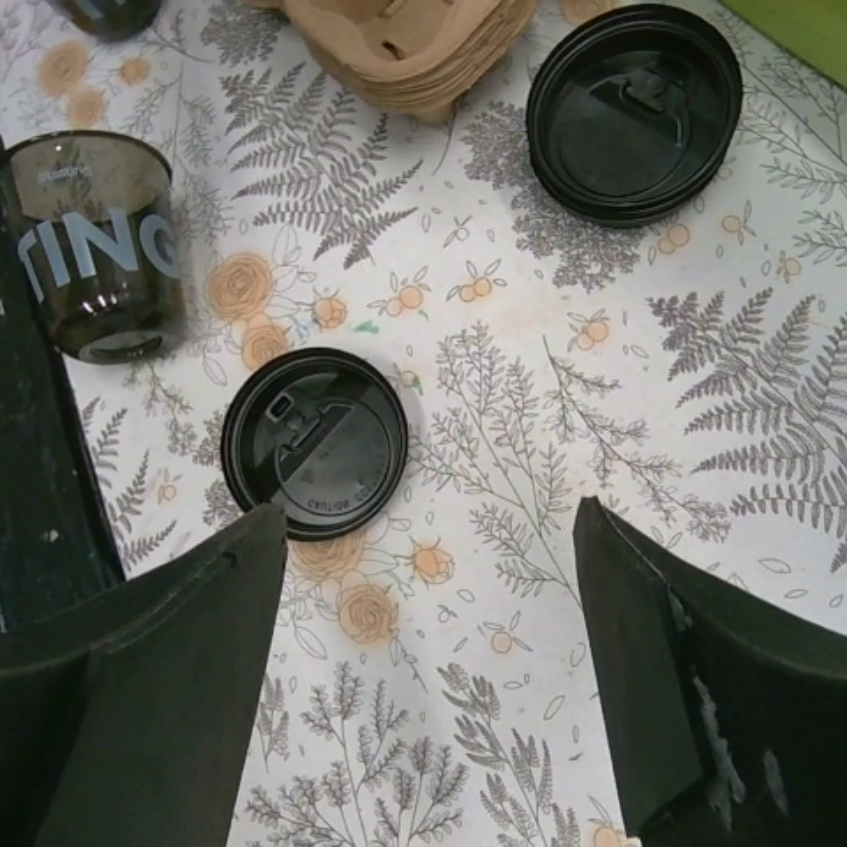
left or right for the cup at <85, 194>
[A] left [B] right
A
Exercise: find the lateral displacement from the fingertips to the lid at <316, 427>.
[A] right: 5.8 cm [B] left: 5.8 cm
B
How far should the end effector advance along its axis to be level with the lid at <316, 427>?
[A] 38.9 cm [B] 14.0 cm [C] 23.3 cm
B
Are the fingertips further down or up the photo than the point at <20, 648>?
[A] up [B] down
A
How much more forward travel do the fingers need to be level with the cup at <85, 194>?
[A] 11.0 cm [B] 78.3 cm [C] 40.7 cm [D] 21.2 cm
D
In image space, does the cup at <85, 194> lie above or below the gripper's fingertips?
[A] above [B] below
A
